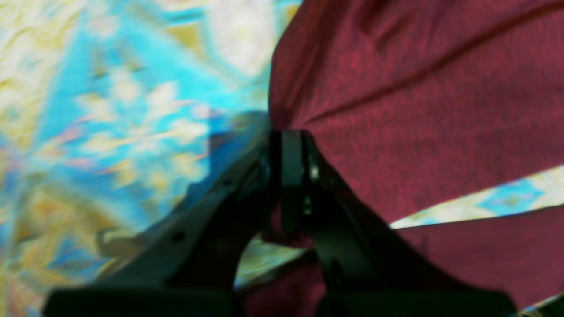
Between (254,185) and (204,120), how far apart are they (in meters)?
0.04

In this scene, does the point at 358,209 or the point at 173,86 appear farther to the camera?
the point at 173,86

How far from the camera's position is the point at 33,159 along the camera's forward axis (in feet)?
0.38

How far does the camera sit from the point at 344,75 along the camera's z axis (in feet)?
0.34

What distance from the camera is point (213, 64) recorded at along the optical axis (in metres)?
0.10

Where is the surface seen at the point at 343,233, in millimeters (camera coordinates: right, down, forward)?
(17, 22, 72)

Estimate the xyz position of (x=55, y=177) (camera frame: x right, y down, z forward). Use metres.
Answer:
(-0.116, 0.008, 0.119)

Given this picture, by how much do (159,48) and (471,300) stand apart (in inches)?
4.98

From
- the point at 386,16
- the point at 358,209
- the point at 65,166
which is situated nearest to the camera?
the point at 358,209

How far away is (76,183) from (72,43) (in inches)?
2.60

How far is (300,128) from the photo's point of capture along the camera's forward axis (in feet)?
0.36

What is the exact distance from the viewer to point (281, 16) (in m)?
0.10

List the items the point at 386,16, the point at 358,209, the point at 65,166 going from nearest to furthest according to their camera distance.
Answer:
the point at 358,209 < the point at 386,16 < the point at 65,166

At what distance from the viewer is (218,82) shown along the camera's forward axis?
10.4 centimetres

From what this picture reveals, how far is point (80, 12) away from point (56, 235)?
0.12 m

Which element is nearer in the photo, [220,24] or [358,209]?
[358,209]

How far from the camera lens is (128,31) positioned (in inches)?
3.89

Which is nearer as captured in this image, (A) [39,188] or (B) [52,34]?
(B) [52,34]

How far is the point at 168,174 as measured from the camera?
0.380 feet

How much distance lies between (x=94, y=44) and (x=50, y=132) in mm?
49

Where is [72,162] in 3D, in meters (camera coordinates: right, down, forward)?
(-0.105, 0.001, 0.116)

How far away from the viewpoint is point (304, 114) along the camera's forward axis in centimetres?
10.8

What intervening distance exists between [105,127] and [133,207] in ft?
0.14
